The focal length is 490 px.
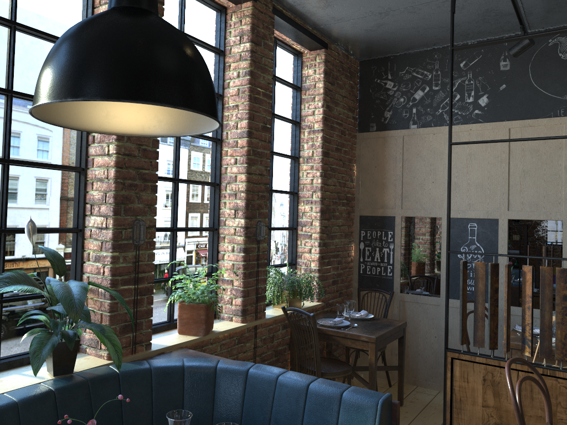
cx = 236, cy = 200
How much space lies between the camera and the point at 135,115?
1643 mm

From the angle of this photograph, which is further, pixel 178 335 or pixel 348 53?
pixel 348 53

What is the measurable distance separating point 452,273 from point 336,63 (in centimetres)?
230

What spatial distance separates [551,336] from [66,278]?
8.78 ft

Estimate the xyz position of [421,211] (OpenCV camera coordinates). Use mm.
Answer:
(1806, 115, 4791)

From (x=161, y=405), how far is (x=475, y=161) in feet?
11.8

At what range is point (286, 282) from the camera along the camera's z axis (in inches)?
160

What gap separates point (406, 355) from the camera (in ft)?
15.8

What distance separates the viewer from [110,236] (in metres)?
2.60

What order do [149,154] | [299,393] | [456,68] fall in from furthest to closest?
1. [456,68]
2. [149,154]
3. [299,393]

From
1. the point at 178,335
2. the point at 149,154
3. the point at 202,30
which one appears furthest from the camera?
the point at 202,30

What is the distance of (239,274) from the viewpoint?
3584 millimetres

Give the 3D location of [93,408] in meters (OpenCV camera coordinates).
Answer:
(-0.66, 0.96, 2.26)

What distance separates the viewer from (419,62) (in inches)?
192

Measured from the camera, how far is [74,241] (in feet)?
8.98

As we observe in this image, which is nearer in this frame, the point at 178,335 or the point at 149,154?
the point at 149,154

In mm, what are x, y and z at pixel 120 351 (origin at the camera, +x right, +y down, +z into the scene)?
(-540, 705, 2266)

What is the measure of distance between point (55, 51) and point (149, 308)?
1867 mm

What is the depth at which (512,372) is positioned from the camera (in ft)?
9.03

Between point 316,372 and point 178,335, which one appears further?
point 316,372

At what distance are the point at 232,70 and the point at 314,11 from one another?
96 centimetres

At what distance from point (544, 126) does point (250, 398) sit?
11.6 ft

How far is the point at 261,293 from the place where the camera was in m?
3.75
